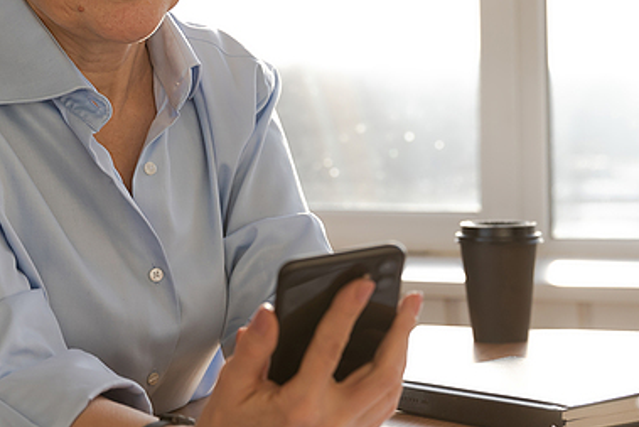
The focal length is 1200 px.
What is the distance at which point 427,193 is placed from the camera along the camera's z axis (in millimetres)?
2577

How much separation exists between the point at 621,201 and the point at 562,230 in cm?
14

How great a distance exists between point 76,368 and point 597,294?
1.43 m

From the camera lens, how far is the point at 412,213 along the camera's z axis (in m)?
2.57

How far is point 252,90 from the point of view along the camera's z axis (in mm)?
1350

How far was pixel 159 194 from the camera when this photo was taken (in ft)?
4.05

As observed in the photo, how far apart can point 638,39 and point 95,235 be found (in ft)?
5.02

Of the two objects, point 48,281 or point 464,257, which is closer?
point 48,281

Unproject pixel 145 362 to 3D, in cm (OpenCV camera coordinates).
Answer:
(-17, 14, 121)

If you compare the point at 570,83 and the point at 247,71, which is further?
the point at 570,83

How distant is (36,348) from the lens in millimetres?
975

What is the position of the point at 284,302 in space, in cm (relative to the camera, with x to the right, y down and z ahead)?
(-2, 5, 73)

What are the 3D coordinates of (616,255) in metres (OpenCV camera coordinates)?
(0.61, 0.09, 2.44)

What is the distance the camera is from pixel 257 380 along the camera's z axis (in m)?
0.78

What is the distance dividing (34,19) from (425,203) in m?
1.49

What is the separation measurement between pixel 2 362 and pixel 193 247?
0.33 meters

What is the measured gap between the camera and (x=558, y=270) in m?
2.34

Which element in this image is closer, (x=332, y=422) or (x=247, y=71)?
(x=332, y=422)

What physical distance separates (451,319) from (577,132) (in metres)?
0.48

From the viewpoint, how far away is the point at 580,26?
7.99 feet

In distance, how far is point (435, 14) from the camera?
8.31 ft

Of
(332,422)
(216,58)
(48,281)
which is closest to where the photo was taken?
(332,422)

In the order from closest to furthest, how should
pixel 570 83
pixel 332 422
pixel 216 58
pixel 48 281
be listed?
pixel 332 422 < pixel 48 281 < pixel 216 58 < pixel 570 83
